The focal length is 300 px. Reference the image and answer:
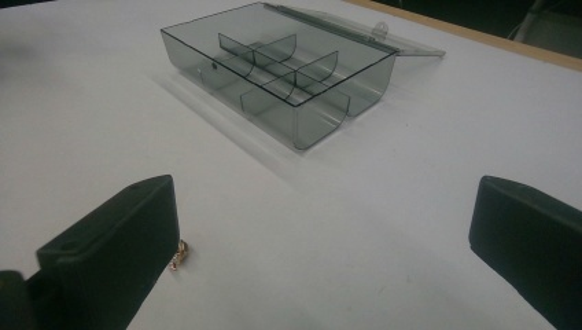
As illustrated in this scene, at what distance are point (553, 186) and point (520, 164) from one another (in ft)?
0.08

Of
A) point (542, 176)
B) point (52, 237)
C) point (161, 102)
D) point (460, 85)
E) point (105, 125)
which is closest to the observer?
point (52, 237)

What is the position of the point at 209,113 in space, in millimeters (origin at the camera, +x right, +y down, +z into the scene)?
(-72, -45, 263)

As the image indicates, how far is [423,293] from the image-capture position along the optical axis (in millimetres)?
152

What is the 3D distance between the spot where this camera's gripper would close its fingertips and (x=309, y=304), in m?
0.07

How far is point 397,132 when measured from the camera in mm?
246

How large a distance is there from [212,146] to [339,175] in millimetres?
100

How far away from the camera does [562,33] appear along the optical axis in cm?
125.2

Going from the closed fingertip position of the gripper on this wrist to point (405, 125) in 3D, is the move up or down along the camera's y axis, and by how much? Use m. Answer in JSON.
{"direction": "up", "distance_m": 0.040}

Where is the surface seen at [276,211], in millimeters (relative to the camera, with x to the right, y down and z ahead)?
(-9, 29, 187)

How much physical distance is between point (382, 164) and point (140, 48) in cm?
31.5

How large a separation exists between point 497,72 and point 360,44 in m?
0.17

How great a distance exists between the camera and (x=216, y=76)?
0.25 m

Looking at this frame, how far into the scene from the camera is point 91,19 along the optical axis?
42.2 centimetres

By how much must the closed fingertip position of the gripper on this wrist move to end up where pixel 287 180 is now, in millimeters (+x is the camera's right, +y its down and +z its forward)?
(-11, 5, 94)

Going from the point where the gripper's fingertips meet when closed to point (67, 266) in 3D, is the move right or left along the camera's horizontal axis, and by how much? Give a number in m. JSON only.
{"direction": "left", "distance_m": 0.047}

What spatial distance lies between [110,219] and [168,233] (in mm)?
19

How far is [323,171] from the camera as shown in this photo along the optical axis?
21.3cm

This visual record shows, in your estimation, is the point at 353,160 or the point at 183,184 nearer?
the point at 183,184

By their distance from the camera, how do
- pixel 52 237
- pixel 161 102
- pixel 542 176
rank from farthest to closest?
pixel 161 102, pixel 542 176, pixel 52 237

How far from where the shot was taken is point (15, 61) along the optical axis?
12.85 inches

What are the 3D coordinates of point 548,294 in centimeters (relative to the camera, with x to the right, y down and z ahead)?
(5.8, 2.9, 6.7)

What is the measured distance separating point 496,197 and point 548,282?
22 mm

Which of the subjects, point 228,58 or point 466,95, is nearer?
point 466,95

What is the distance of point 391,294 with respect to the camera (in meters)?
0.15

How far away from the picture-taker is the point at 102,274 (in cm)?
5.6

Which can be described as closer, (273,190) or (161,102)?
(273,190)
